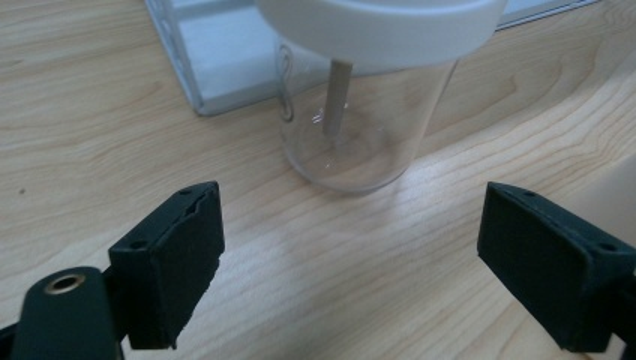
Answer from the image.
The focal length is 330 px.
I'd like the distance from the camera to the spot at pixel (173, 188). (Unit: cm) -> It's about 16.6 centimeters away.
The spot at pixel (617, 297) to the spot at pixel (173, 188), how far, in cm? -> It's about 16.8 centimeters.
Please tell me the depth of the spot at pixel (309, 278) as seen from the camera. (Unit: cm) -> The spot at pixel (309, 278) sits about 14.4 centimeters away.
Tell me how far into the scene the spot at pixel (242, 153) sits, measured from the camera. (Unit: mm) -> That's 181 millimeters.
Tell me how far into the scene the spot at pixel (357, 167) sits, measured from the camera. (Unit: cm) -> The spot at pixel (357, 167) sits about 18.1 centimeters away.
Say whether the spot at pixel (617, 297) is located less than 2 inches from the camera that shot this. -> No.
